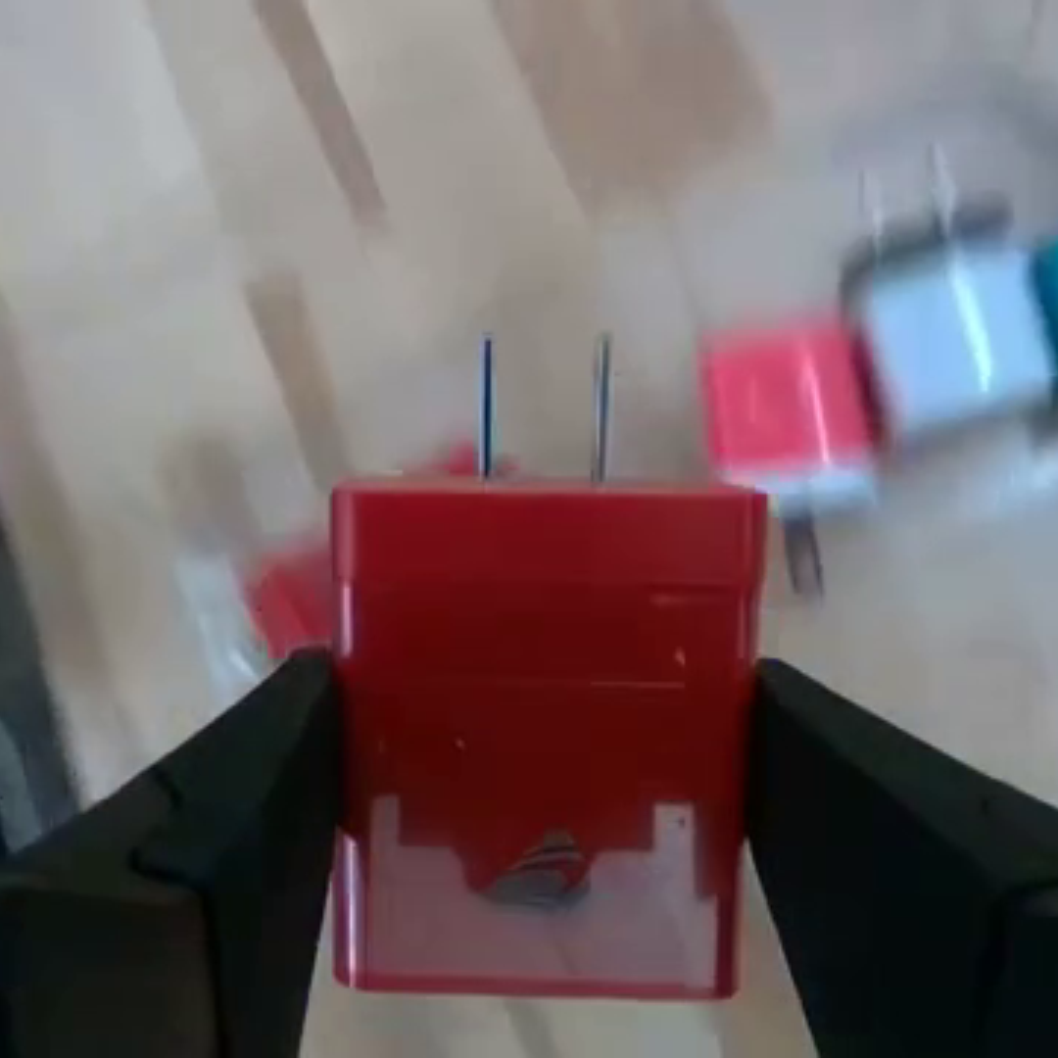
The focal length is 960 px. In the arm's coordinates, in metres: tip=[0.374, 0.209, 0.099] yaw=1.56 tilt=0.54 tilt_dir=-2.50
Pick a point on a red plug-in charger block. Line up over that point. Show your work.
Red plug-in charger block: at (545, 645)
Going straight down, the gripper lands at: (541, 696)
Gap right in the image: about 0.003 m
Gap up in the image: about 0.006 m
Image right, in the arm's axes = (cos(yaw), sin(yaw)) = (cos(1.56), sin(1.56)) = (0.011, 1.000)
Image up, in the arm's axes = (-sin(yaw), cos(yaw)) = (-1.000, 0.011)
Move = gap right * image right + gap up * image up = 0.003 * (0.011, 1.000) + 0.006 * (-1.000, 0.011) = (-0.006, 0.003) m
Target = tip + move = (0.374, 0.209) + (-0.006, 0.003) = (0.368, 0.212) m
Distance to move = sqrt((-0.006)^2 + 0.003^2) = 0.007 m
Lined up already (within 0.02 m)? 0.007 < 0.02, so yes
